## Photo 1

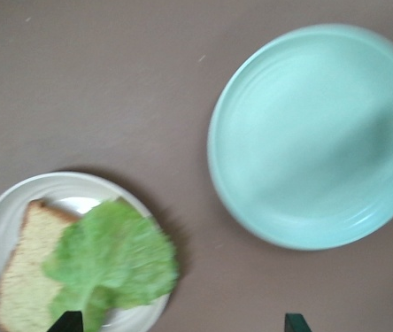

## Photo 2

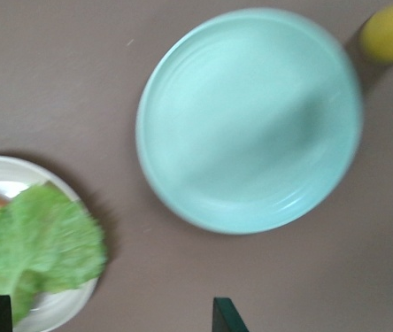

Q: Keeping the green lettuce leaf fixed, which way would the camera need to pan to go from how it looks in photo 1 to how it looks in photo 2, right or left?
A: right
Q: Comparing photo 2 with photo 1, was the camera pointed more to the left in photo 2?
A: no
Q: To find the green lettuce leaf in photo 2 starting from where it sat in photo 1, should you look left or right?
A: left
